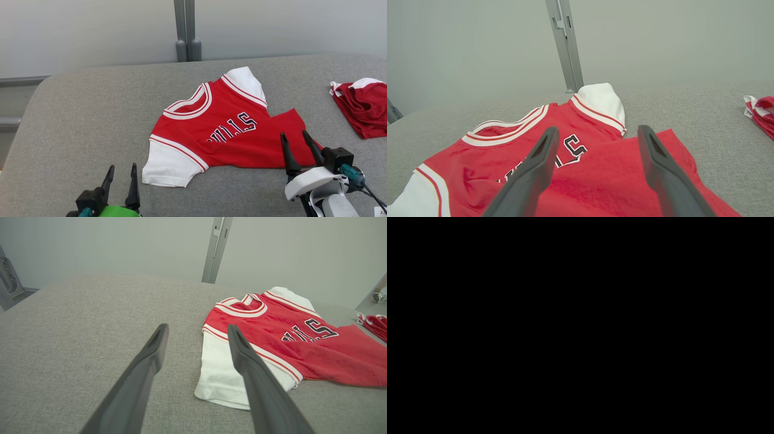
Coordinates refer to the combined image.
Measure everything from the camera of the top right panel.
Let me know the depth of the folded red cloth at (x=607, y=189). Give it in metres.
0.190 m.

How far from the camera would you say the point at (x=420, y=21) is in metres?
0.790 m.

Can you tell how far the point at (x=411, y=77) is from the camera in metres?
0.948 m.

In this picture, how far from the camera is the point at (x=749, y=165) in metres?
0.215 m.

